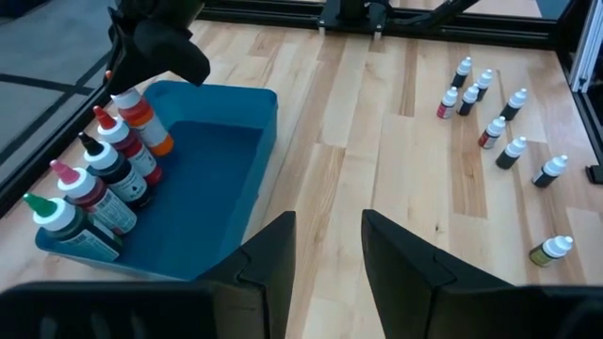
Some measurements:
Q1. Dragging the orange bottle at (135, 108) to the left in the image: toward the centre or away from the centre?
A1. Away from the centre.

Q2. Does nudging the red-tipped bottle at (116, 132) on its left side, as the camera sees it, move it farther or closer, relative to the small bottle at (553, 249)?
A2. Closer.

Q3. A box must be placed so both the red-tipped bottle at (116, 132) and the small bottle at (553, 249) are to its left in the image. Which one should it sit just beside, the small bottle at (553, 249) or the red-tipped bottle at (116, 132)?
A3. The small bottle.

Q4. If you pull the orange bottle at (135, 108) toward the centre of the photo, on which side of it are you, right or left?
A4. Right.

